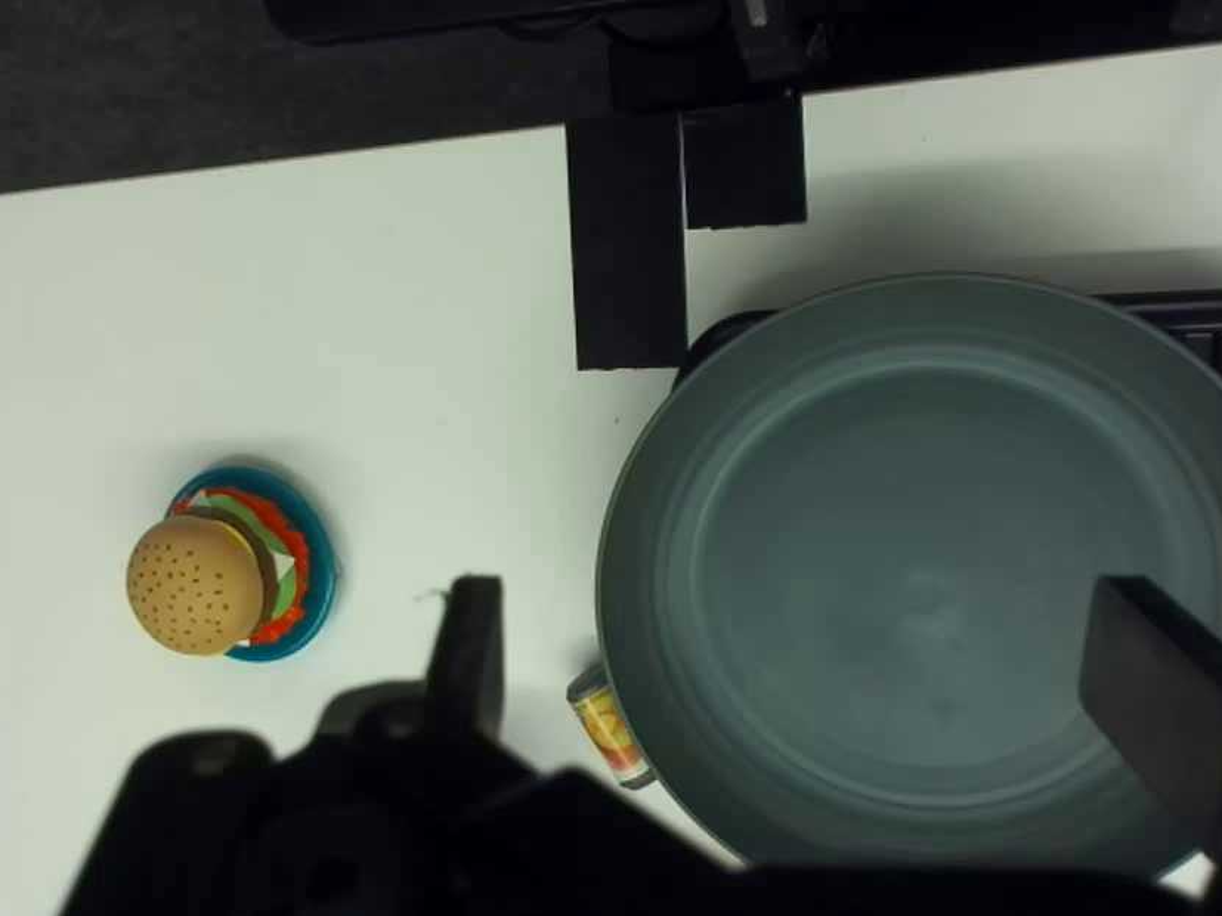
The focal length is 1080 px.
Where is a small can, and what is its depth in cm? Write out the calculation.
Location: (609, 732)
Endpoints: (581, 673), (637, 790)
Apparent size = √((637 − 581)² + (790 − 673)²) = 130 px
True size ≈ 5.8 cm
Distance from the camera = focal length × true size / apparent size = 1080 × 5.8 / 130 = 48.2 cm
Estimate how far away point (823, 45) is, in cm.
44.7
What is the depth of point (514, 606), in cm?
51.4
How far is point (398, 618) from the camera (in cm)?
53.1
